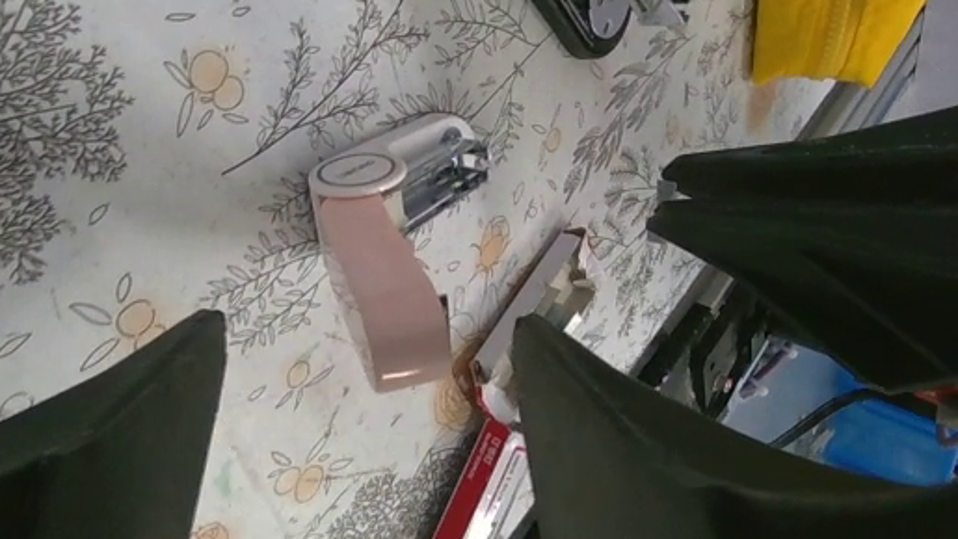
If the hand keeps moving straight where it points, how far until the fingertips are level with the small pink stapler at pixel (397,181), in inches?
1.9 in

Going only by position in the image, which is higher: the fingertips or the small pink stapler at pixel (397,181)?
the small pink stapler at pixel (397,181)

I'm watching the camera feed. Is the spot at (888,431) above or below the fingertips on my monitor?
below

